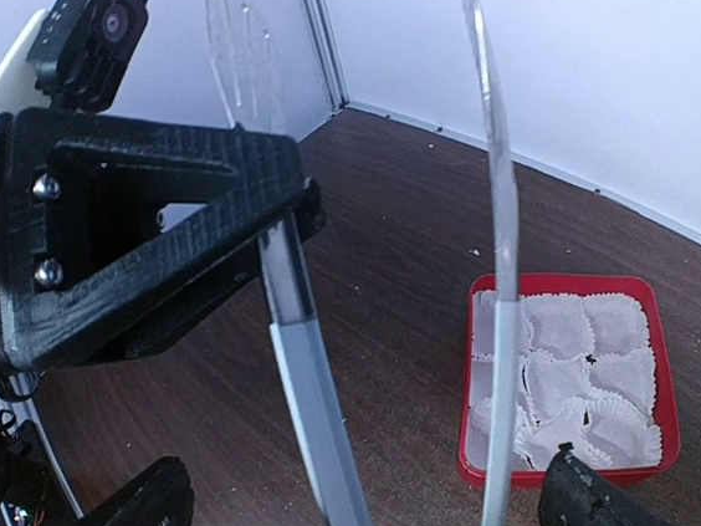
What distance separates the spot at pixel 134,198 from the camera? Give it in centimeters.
11.3 cm.
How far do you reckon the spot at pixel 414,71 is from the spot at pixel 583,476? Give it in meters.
0.640 m.
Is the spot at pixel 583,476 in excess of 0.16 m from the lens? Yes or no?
No.
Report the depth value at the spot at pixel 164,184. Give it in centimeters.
10.1 cm.
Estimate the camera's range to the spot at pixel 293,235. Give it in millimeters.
100 mm.
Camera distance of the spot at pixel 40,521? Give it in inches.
12.8 in.
